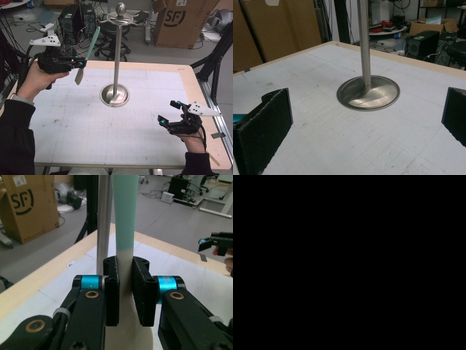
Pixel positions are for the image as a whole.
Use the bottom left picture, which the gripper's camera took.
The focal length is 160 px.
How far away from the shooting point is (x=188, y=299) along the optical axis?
6.8 cm

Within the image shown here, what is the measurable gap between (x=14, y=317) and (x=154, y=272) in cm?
41.3

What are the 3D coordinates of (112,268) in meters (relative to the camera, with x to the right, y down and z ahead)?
(-0.002, 0.004, 0.091)

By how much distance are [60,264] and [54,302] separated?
156mm

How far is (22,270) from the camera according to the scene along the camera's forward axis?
4.465 ft

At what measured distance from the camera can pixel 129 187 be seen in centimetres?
8.0

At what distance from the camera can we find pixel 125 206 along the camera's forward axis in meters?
0.084

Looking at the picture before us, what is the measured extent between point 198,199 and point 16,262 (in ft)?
11.271

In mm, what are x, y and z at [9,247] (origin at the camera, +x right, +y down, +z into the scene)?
(-1115, -155, 1581)

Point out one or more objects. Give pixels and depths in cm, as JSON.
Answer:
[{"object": "spatula", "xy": [124, 215], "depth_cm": 8.6}, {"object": "steel pole", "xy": [103, 222], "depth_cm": 23.5}]

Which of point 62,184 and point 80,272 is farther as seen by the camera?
point 62,184

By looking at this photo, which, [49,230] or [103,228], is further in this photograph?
[49,230]

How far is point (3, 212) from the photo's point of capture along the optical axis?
1478mm

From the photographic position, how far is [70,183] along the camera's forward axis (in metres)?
3.235

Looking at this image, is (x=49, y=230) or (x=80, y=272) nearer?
(x=80, y=272)

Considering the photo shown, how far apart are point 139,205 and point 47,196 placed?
1740 millimetres

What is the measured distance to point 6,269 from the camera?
1.349 meters

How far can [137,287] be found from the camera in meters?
0.090
